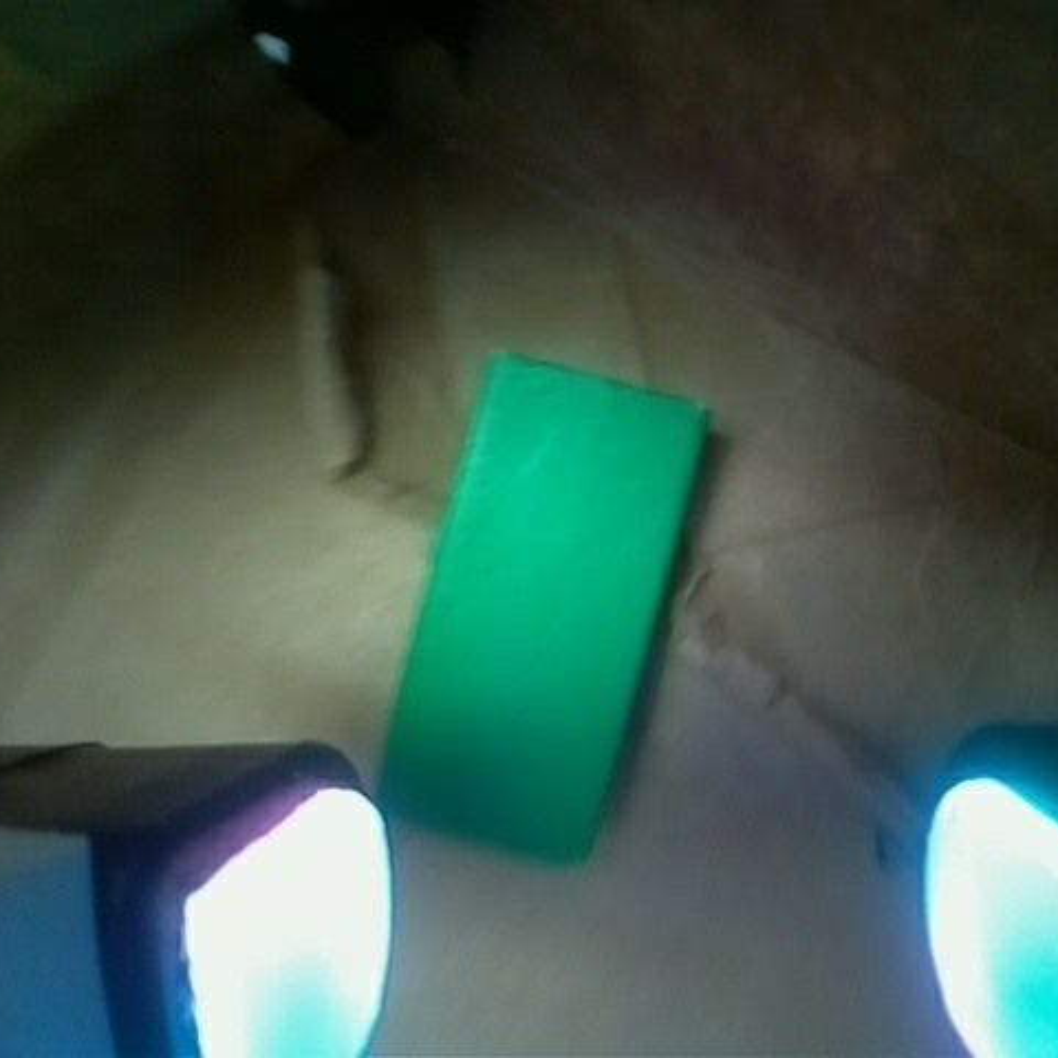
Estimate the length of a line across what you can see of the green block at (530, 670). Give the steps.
True size ≈ 6.3 cm
Opposite edges: (482, 844), (611, 381)
Apparent size = √((611 - 482)² + (844 - 381)²) = 481 px
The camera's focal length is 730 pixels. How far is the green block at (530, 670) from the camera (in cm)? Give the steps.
Depth = focal length × true size / apparent size = 730 × 6.3 / 481 = 9.6 cm
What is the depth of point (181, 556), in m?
0.110
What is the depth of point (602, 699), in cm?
9.4
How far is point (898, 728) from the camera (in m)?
0.104
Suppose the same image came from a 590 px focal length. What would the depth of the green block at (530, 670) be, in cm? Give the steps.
Depth = focal length × true size / apparent size = 590 × 6.3 / 481 = 7.7 cm
